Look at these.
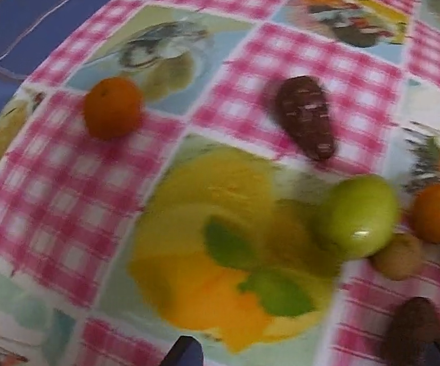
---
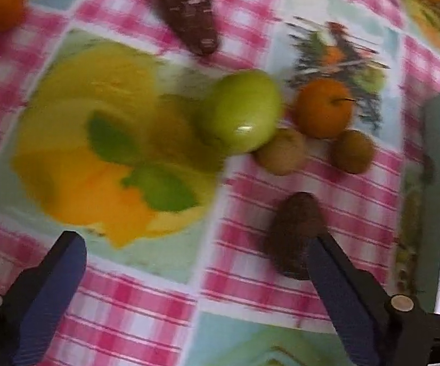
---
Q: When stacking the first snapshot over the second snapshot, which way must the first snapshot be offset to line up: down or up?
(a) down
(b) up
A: (b)
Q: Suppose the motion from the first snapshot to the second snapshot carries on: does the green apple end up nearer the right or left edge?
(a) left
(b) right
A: (a)
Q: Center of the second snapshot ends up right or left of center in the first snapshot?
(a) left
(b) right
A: (b)
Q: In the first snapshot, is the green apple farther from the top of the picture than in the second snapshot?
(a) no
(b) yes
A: (b)
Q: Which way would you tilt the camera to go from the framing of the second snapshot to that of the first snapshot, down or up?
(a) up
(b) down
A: (a)
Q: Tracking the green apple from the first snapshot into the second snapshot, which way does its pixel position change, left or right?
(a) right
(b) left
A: (b)
